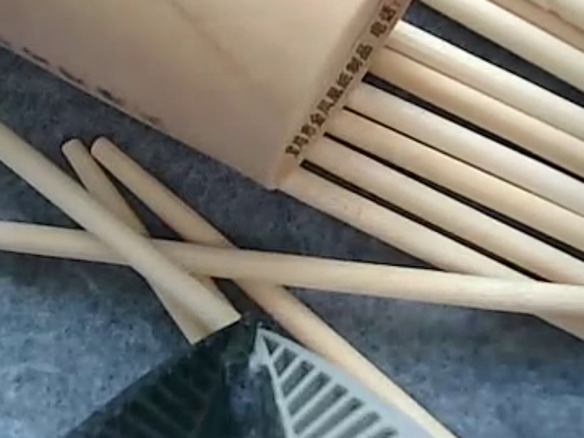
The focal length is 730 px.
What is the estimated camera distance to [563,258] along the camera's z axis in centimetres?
13.2

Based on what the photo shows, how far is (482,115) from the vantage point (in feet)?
0.446

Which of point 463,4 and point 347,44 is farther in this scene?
point 463,4

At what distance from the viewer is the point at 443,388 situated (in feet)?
0.442

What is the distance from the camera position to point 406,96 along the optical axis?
0.466 feet

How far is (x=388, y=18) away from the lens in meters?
0.131

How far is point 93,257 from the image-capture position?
0.136 meters

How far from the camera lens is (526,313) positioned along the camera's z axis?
0.136 m

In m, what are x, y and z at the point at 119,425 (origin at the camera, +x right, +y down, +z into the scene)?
(-0.023, 0.027, 0.096)

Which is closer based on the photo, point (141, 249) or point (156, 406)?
point (156, 406)

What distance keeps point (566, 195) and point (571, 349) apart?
1.10 inches

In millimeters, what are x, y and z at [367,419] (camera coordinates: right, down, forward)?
(10, 26, 97)

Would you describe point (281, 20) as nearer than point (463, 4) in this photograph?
Yes

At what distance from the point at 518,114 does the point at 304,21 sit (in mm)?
63

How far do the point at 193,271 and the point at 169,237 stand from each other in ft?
0.036

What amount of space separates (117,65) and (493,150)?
71 millimetres

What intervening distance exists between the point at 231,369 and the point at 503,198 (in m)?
0.058

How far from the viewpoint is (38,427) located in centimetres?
13.8

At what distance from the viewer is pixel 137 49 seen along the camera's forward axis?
0.310 feet

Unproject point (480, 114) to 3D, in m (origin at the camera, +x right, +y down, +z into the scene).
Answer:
(0.035, -0.019, 0.136)
